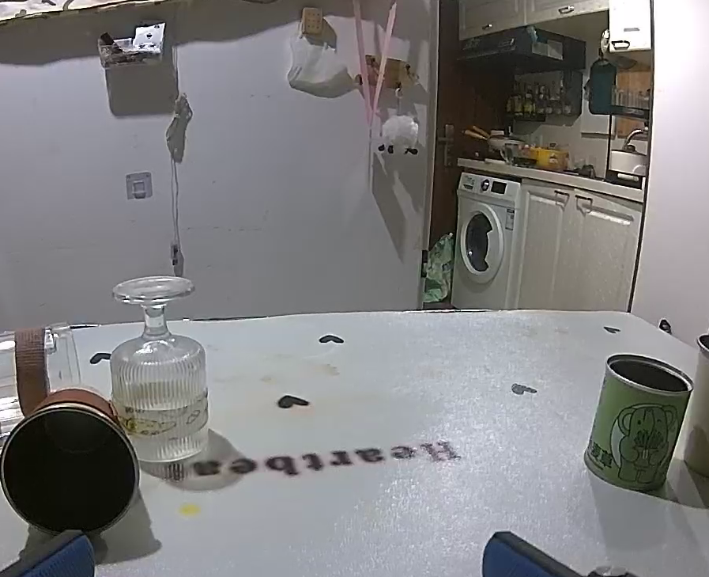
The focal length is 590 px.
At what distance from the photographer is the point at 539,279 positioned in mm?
2703

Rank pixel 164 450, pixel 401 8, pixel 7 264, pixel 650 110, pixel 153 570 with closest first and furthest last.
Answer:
1. pixel 153 570
2. pixel 164 450
3. pixel 7 264
4. pixel 401 8
5. pixel 650 110

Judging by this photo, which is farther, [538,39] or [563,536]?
[538,39]

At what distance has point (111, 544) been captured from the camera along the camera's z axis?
0.30 m

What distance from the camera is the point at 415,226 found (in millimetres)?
1402

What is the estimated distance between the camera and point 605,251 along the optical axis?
88.42 inches

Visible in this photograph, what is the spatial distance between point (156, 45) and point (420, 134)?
24.31 inches

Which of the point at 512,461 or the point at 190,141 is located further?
the point at 190,141

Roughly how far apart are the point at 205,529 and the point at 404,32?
1.22m

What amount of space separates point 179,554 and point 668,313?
2.02m

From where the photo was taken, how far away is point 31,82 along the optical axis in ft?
3.52

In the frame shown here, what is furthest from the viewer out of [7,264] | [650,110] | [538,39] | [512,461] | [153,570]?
[538,39]

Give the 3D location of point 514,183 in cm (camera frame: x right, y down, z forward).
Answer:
(79.8, -54.2, 286.0)

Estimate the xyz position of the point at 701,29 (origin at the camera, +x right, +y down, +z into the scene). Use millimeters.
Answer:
(1180, -927, 1614)

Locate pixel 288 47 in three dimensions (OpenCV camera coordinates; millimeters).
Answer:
(-129, -534, 1217)

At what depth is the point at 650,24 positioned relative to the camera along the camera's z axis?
1.87 meters

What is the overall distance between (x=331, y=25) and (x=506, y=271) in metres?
1.97

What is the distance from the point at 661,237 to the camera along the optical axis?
6.301ft

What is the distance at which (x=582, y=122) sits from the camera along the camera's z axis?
297.4 centimetres

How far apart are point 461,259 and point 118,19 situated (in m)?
2.57

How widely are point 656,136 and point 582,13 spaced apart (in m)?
0.80

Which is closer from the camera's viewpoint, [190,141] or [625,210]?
[190,141]

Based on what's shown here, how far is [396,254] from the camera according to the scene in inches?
55.26
